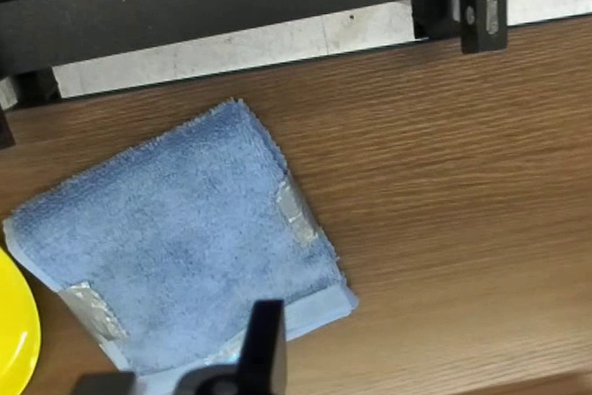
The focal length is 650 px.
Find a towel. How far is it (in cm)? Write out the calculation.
Pixel: (172, 236)
Edges: (74, 312), (303, 200)
Size in the image = √((303 − 74)² + (312 − 200)²) = 255 px
True size ≈ 15.9 cm
Distance from the camera = focal length × true size ÷ size in the image = 650 × 15.9 ÷ 255 = 40.5 cm
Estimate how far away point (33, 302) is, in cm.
41.2
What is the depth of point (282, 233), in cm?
40.0
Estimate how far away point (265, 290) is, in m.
0.419
